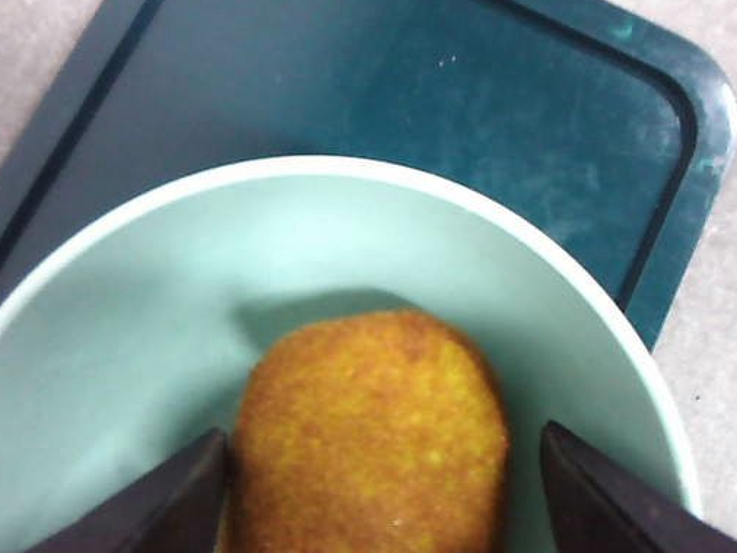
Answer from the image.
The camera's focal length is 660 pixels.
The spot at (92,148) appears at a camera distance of 17.2 cm.
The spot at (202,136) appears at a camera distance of 17.3 cm.
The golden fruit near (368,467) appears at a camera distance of 11.6 cm.
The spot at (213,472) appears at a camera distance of 11.3 cm.
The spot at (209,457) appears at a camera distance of 11.1 cm.
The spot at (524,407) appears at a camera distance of 13.9 cm.
